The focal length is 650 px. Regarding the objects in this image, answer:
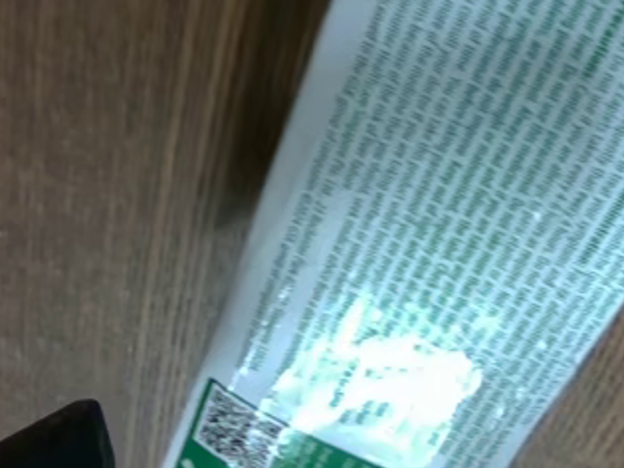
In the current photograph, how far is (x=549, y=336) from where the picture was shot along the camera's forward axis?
0.08m

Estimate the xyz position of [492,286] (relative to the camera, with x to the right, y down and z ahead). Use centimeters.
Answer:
(2.3, 0.7, 8.1)

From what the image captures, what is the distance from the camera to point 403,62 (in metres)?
0.07

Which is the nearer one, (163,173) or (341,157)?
(341,157)

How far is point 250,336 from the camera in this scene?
96mm

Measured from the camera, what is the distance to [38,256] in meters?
0.14

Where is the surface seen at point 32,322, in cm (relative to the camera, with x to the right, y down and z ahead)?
(-5.8, 1.8, 15.0)

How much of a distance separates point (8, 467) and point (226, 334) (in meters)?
0.03

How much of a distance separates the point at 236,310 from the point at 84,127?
2.03 inches

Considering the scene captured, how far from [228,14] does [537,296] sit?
6.6 cm

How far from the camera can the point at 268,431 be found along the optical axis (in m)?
0.10

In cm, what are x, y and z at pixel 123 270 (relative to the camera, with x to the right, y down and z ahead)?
(-3.6, 0.7, 13.6)

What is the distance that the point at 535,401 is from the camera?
0.09 meters

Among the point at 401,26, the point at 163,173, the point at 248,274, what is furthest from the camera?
the point at 163,173

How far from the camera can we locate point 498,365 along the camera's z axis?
86 millimetres

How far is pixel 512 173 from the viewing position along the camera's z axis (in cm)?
7.4

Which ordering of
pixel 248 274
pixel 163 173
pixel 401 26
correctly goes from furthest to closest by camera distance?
pixel 163 173, pixel 248 274, pixel 401 26

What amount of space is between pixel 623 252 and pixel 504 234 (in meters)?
0.01

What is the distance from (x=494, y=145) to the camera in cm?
7.3

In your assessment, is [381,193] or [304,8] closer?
[381,193]

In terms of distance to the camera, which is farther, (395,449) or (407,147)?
(395,449)

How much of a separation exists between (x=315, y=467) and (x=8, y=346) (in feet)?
0.28

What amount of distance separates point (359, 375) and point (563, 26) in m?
0.06
